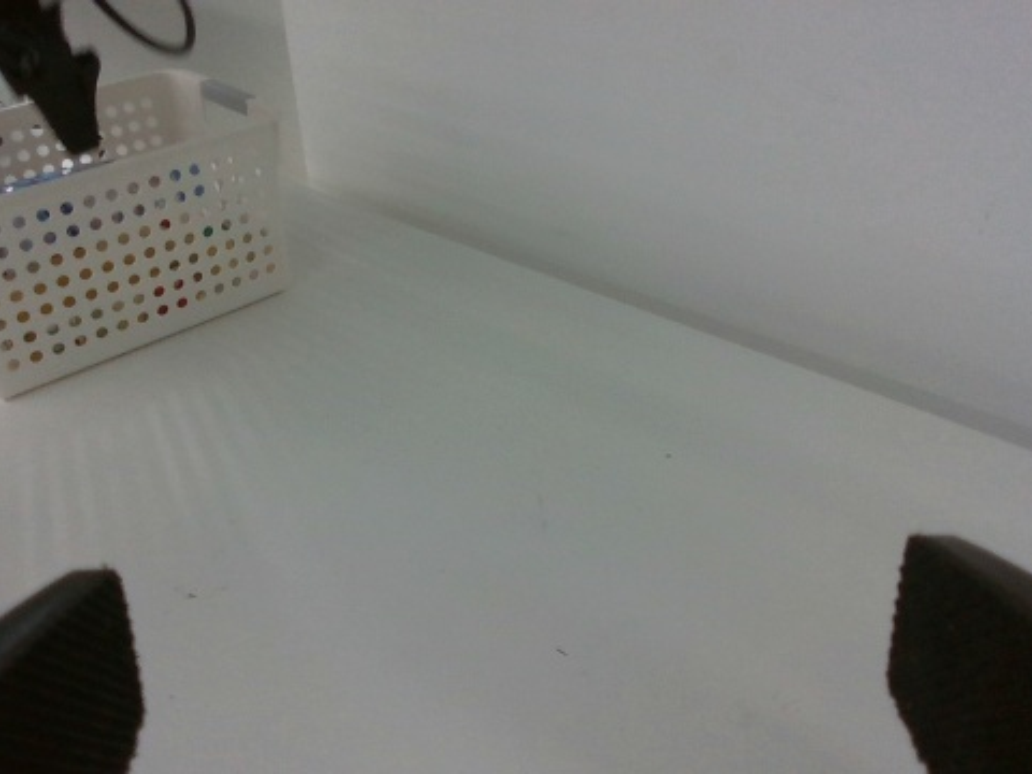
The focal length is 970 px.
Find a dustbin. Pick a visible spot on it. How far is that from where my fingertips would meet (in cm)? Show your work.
Where the fingertips would meet: at (524, 654), depth ≈ 11.9 cm
Dustbin: at (95, 259), depth ≈ 66.7 cm
Ahead = object depth - fingertip depth = 66.7 - 11.9 = 54.8 cm
Right of the fingertips ≈ -25.9 cm
Down from the fingertips ≈ -12.3 cm
Straight-line distance = √(ahead² + right² + down²) = √(54.8² + (-25.9)² + (-12.3)²) = 61.8 cm
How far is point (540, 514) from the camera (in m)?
0.538
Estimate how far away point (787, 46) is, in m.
0.605
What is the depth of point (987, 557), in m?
0.109
